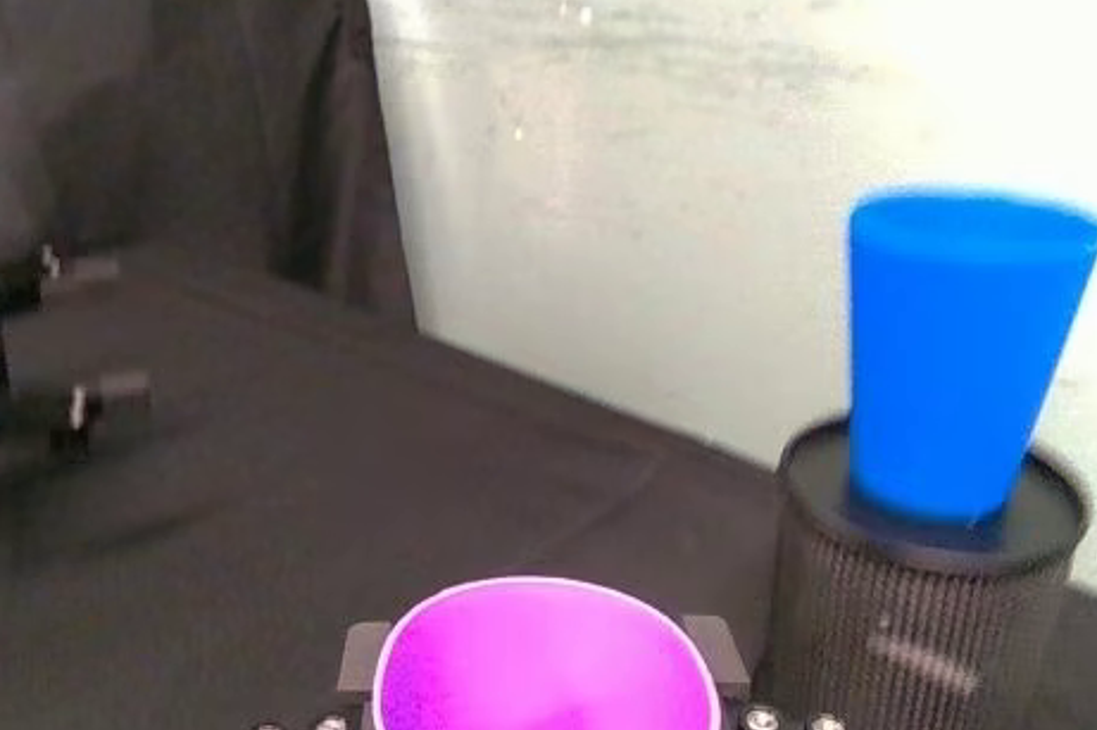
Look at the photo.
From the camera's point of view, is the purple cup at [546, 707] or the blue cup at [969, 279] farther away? blue cup
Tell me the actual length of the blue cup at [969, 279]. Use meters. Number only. 0.096
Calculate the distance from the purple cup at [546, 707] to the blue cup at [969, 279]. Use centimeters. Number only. 14.9
